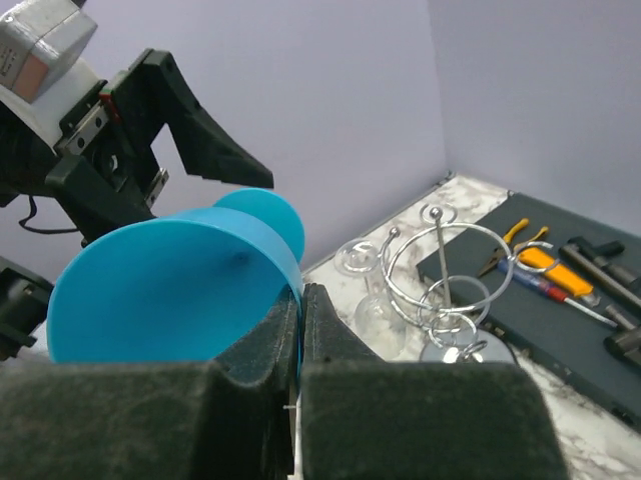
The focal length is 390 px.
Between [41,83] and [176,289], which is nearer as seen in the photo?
[176,289]

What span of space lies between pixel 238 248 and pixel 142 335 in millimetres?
50

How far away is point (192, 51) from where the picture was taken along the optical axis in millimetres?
630

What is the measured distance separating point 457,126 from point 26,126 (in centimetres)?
88.2

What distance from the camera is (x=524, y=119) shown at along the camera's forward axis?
0.773 metres

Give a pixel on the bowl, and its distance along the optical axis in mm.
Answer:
[170,289], 156 mm

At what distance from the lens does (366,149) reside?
2.916 feet

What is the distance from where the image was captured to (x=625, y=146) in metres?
0.640

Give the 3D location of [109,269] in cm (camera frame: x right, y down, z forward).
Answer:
(-7.3, 0.9, 13.2)

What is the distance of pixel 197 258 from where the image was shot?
0.515 ft

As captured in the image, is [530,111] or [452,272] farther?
[530,111]

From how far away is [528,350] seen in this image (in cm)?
57.5

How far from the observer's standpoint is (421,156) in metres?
0.985

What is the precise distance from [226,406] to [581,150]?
0.841 meters

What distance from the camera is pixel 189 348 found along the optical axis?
0.161 metres

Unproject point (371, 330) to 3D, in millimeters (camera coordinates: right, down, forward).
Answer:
(64, 119, 533)

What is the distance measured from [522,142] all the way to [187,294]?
828 mm

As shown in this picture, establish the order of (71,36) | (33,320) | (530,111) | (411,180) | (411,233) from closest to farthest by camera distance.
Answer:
(71,36) < (33,320) < (530,111) < (411,233) < (411,180)
